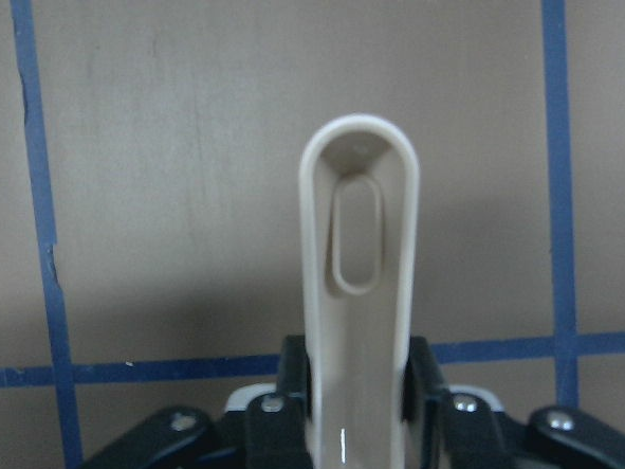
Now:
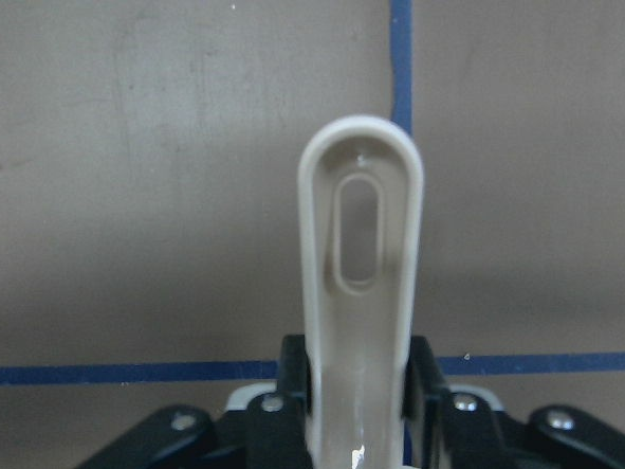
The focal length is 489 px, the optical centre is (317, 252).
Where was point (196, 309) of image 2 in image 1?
out of view
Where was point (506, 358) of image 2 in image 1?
[160, 364]
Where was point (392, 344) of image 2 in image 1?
moved
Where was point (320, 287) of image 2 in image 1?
moved
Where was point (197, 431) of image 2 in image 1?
on the gripper
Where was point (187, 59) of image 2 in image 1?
out of view
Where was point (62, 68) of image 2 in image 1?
out of view
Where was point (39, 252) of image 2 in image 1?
out of view
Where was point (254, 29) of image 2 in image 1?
out of view
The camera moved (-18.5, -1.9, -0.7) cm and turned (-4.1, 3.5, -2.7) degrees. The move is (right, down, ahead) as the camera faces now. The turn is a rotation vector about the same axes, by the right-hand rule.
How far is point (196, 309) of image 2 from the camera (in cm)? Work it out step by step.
Same point in image 1: out of view, so can't triangulate
Depth ~ 24.3 cm
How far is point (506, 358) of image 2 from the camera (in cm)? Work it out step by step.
Same point in image 1: (160, 364)
Lens distortion: small
Without the rotation = (160, 364) rotated by (4.1, -3.5, 2.7) degrees = (124, 322)
Parallax in x = 124 - 506 = -382 px
Pixels from centre = 124 - 317 = -193 px
Depth = (focal length * move right - pixels from centre * move ahead) / parallax = (489 * (-18.5) - (-193) * (-0.7)) / (-382) = (-9046.5 - 135.1) / (-382) = -9181.6 / (-382) = 24.0 cm
